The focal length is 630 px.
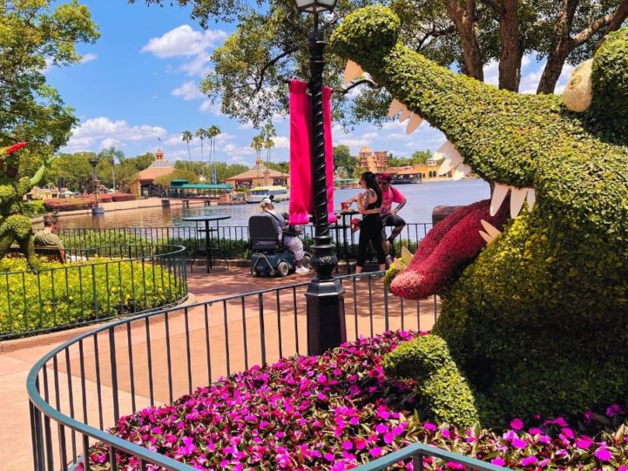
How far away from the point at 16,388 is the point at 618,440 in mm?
5021

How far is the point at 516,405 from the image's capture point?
11.7 ft

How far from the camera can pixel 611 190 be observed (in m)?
3.03

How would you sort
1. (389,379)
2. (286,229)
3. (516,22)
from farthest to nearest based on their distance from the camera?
(286,229), (516,22), (389,379)

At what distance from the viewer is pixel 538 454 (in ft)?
10.6

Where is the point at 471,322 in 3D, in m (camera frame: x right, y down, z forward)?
(0.89, 0.50, 3.65)

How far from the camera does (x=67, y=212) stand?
6261 centimetres

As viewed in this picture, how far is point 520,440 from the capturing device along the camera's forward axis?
3317 mm

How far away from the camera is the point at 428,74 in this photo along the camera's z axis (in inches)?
136

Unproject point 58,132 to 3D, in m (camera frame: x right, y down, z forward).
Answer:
(-8.88, -3.58, 21.53)

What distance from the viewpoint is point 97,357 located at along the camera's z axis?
435 cm

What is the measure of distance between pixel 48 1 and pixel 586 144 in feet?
72.5

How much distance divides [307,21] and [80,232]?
1360 cm

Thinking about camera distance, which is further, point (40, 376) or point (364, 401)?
point (40, 376)

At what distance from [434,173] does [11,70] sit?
62.1m

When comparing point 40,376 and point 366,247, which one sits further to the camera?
point 366,247

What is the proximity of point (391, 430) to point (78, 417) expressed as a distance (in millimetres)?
2844

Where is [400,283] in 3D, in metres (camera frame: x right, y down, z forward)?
(0.50, 0.28, 3.70)

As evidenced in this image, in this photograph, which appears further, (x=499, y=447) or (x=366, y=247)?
(x=366, y=247)

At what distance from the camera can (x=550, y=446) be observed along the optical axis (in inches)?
129

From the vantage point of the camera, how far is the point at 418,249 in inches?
152

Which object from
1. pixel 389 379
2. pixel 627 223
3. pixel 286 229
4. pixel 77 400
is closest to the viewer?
pixel 627 223

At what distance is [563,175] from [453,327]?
1.11m
